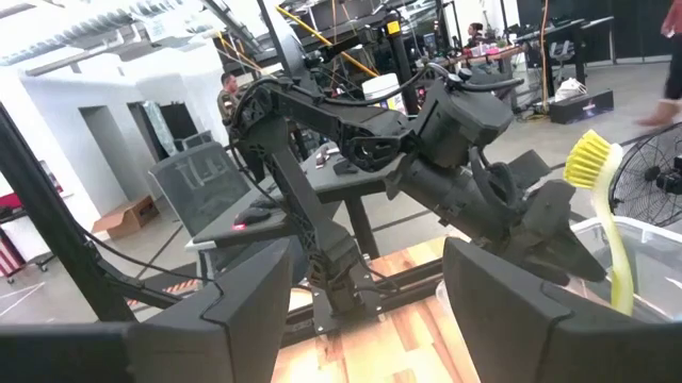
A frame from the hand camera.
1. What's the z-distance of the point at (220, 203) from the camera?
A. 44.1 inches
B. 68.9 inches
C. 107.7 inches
B. 68.9 inches
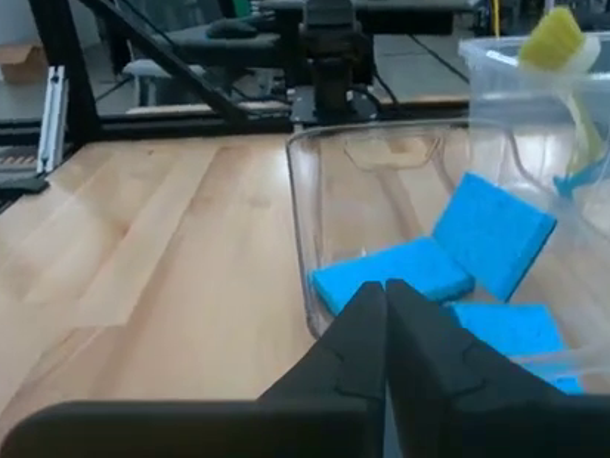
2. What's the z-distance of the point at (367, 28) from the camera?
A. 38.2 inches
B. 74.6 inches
A. 38.2 inches
